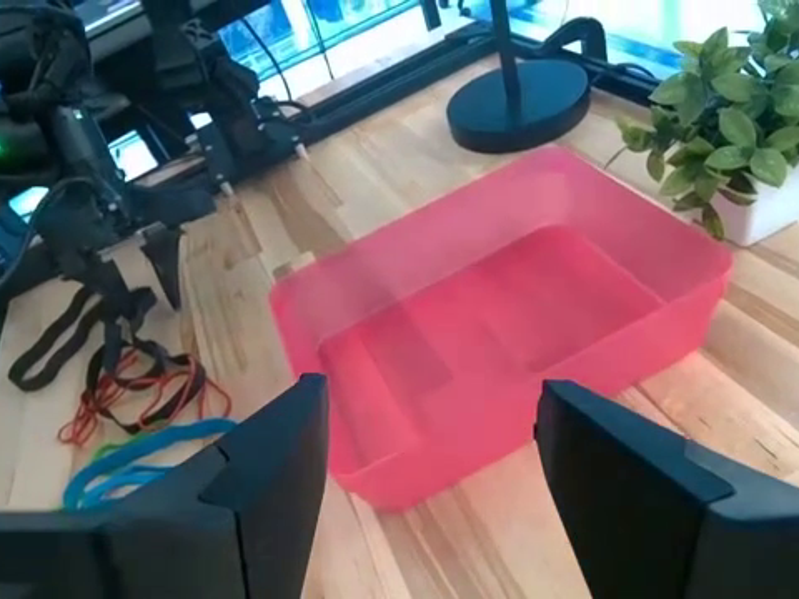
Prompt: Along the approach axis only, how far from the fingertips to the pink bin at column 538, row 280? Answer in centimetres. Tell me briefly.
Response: I'd say 30.2 cm.

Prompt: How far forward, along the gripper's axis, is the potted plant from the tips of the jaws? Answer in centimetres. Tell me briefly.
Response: About 21.9 cm, forward only.

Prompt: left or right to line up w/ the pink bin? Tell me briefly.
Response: Right, that's it.

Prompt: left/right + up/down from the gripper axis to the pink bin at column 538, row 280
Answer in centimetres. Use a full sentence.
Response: The gripper should go 10.6 cm to the right and 7.6 cm down.

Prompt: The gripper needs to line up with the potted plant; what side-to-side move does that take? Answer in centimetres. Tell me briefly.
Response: 20.1 cm to the right.

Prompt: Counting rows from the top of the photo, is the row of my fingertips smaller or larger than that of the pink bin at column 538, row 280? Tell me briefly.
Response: The row number is larger for the fingertips.

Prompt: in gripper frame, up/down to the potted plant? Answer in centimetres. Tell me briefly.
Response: Shift 5.3 cm up to line up.

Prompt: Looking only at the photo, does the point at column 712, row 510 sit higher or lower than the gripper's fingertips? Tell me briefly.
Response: The point at column 712, row 510 is lower in the photo.

